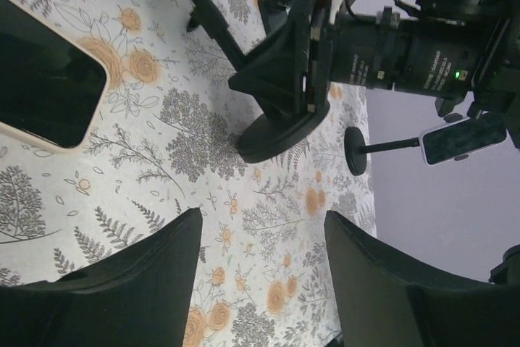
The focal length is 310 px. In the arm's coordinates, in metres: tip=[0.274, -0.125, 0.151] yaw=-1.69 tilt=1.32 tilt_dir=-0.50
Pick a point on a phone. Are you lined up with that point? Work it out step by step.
Phone: at (33, 80)
Where the gripper would land if lowered straight down: (105, 227)
Offset right in the picture ≈ -0.064 m
Offset up in the picture ≈ 0.084 m
Picture right, in the arm's axes = (cos(yaw), sin(yaw)) = (cos(-1.69), sin(-1.69)) = (-0.119, -0.993)
Picture up, in the arm's axes = (-sin(yaw), cos(yaw)) = (0.993, -0.119)
Move = offset right · picture right + offset up · picture up = -0.064 · (-0.119, -0.993) + 0.084 · (0.993, -0.119) = (0.091, 0.054) m
New position = tip + move = (0.274, -0.125) + (0.091, 0.054) = (0.365, -0.071) m
Length of the move = √(0.091² + 0.054²) = 0.106 m
Lined up (within 0.02 m)? 0.106 ≥ 0.02, so no
